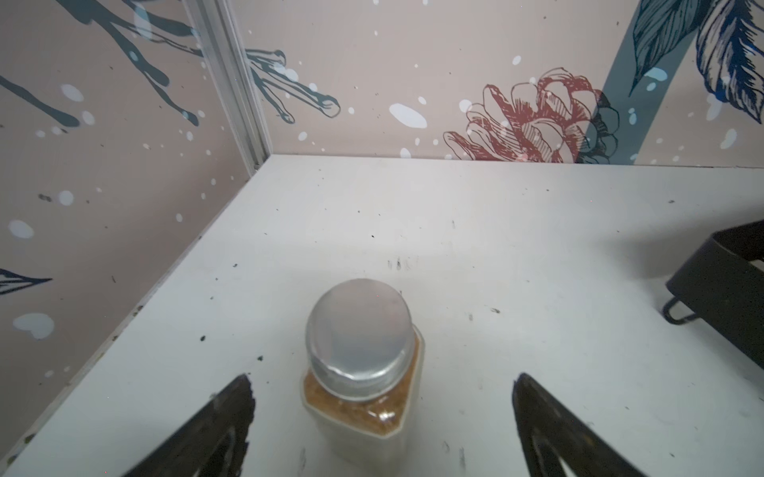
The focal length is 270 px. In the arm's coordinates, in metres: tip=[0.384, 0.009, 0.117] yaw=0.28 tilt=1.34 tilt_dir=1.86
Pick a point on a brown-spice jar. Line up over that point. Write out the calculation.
Brown-spice jar: at (362, 371)
Where the gripper would land: (378, 387)
Gap right in the picture: about -0.005 m
Gap up in the picture: about 0.001 m
Picture right, in the arm's axes = (cos(yaw), sin(yaw)) = (cos(0.28), sin(0.28)) = (0.961, 0.276)
Picture up, in the arm's axes = (-sin(yaw), cos(yaw)) = (-0.276, 0.961)
Move = gap right * picture right + gap up * picture up = -0.005 * (0.961, 0.276) + 0.001 * (-0.276, 0.961) = (-0.005, 0.000) m
Goal = tip + move = (0.384, 0.009) + (-0.005, 0.000) = (0.379, 0.009) m
Length of the move = sqrt((-0.005)^2 + 0.000^2) = 0.005 m
Lined up before the move (within 0.02 m)? 0.005 < 0.02, so yes
